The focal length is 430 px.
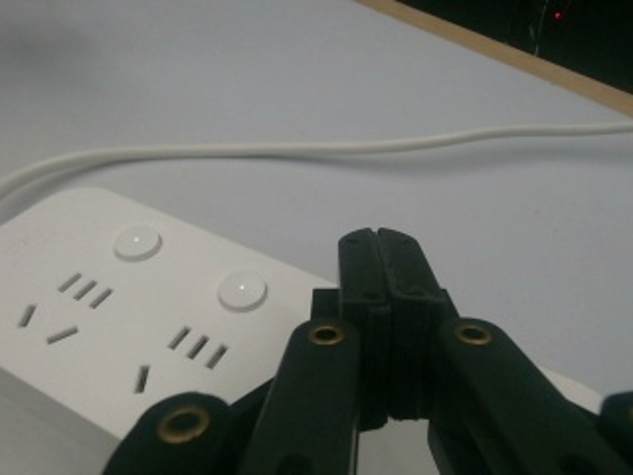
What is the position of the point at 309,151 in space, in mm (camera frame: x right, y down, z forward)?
(-4, -48, 242)

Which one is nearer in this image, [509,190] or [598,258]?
[598,258]

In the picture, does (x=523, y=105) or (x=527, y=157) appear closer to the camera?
(x=527, y=157)

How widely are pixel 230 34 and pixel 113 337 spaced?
328mm

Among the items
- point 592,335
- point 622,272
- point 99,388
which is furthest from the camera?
point 622,272

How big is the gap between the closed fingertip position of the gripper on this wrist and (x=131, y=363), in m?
0.069

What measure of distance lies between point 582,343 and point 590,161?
0.483 ft

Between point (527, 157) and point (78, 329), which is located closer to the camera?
point (78, 329)

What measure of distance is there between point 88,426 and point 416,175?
194 mm

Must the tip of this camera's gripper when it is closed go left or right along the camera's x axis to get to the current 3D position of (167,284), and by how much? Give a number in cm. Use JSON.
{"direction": "left", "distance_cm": 5.9}

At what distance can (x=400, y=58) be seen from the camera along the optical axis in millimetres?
362

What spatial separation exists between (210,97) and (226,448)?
0.890 feet

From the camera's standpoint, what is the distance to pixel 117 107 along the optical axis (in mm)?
274

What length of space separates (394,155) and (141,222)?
0.506 feet

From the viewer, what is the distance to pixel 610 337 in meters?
0.169

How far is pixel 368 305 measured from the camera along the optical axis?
75 mm

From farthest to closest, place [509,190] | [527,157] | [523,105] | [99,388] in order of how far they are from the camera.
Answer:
[523,105], [527,157], [509,190], [99,388]

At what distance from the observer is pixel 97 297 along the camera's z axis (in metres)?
0.133

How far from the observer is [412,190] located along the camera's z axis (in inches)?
9.11

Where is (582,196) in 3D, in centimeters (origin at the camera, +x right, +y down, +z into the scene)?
(14.9, -2.3, 23.6)

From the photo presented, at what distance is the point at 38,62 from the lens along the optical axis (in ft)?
1.031

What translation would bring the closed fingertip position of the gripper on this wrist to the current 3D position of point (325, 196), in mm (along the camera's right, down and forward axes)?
(-7, -28, 112)

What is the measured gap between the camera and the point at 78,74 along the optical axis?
1.000 feet

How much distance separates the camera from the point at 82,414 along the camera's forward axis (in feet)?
0.355

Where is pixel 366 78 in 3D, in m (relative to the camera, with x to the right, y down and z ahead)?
(0.039, -0.122, 0.328)

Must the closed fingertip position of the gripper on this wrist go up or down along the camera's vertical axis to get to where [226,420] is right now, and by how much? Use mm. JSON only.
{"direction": "down", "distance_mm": 18}

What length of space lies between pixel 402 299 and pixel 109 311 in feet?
0.313
